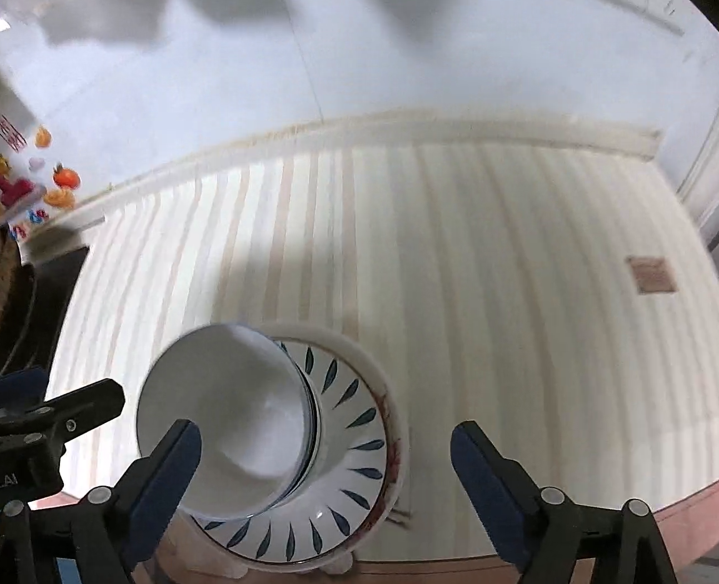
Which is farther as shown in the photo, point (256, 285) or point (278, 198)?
point (278, 198)

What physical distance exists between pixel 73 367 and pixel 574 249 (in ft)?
2.138

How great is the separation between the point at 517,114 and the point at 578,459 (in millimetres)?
416

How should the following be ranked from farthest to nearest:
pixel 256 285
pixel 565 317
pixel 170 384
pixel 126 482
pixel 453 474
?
pixel 256 285 > pixel 565 317 > pixel 453 474 > pixel 170 384 > pixel 126 482

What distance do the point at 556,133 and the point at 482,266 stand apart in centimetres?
26.6

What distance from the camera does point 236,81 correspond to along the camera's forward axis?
347mm

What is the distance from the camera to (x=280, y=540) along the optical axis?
20.3cm

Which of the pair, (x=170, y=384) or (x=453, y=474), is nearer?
(x=170, y=384)

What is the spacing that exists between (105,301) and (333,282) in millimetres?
334

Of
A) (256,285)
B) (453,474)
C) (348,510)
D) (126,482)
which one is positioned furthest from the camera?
(256,285)

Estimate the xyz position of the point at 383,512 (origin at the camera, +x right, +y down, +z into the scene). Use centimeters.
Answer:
(2.0, 15.5, 20.8)

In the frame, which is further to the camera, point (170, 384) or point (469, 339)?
point (469, 339)

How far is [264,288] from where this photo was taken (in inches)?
13.84

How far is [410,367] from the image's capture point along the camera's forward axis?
0.289m

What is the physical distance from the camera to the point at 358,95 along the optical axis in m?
0.383

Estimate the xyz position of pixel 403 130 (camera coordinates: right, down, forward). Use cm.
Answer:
(6.0, -21.1, 41.0)

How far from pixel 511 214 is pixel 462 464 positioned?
32.9 centimetres

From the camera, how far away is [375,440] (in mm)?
234

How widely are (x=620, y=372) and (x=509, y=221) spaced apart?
0.199 m

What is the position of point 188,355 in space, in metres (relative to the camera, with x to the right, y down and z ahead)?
(-0.108, 0.039, 0.194)

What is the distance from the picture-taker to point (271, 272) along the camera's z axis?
1.180 ft

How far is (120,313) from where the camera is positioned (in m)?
0.373

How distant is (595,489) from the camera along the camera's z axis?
0.211 metres
